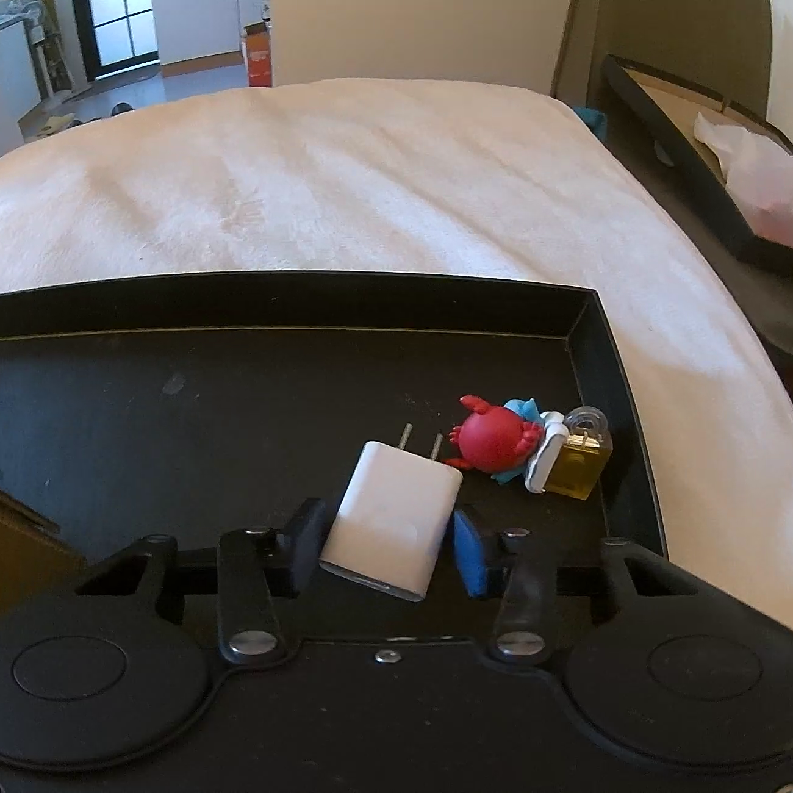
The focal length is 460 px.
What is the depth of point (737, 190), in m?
0.303
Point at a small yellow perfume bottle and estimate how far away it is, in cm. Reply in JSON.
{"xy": [576, 466], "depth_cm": 15.5}
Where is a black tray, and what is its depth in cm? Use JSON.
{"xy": [252, 304], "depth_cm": 19.2}
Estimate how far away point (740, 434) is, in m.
0.185
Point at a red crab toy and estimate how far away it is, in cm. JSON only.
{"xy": [493, 441], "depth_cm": 15.4}
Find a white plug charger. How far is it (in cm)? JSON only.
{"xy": [393, 519], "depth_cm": 11.9}
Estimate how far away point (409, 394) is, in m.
0.188
